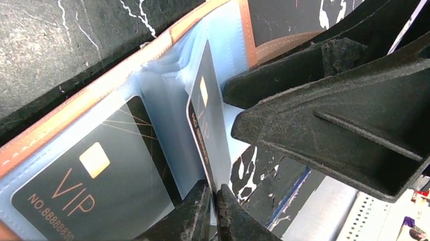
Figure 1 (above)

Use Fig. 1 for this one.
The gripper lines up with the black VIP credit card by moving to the left.
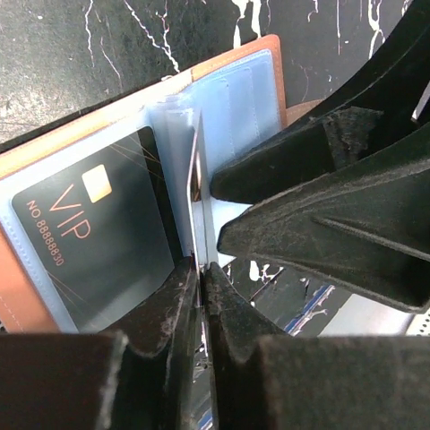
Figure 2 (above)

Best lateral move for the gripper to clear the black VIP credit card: right.
